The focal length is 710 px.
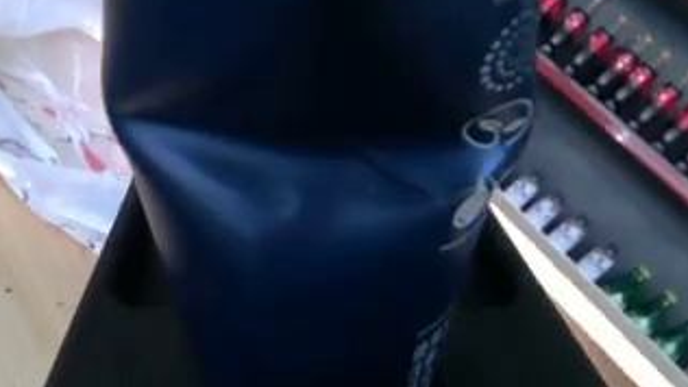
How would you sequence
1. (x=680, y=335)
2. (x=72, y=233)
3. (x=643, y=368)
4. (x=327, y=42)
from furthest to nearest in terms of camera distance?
1. (x=680, y=335)
2. (x=643, y=368)
3. (x=72, y=233)
4. (x=327, y=42)

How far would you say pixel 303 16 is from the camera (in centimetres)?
5.1

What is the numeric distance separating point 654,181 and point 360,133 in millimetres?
2172

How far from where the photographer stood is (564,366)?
0.256 ft

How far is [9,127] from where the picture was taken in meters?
0.484

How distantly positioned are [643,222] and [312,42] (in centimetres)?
217.7

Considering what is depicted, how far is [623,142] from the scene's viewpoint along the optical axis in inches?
79.44

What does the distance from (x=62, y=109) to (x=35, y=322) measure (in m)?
0.255

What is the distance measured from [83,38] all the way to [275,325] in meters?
0.666

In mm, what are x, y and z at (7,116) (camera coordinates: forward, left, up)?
(496, 247, 56)

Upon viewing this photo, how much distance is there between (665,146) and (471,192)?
217.4 centimetres

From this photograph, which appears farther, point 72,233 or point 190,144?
point 72,233

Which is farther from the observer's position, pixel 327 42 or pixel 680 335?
pixel 680 335

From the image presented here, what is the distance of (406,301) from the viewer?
65mm

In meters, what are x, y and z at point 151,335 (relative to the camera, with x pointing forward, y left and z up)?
(0.076, 0.021, -0.015)

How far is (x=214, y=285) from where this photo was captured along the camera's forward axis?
62 millimetres

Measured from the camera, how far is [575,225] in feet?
6.981

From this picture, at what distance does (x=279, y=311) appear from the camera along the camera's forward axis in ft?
0.207

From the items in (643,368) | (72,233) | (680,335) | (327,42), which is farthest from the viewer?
(680,335)

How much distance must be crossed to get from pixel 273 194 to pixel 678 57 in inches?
90.08

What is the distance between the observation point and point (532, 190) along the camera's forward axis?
7.081 feet

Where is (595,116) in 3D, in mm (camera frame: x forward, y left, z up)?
(2053, -675, 217)

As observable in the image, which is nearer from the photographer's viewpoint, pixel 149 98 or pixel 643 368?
pixel 149 98
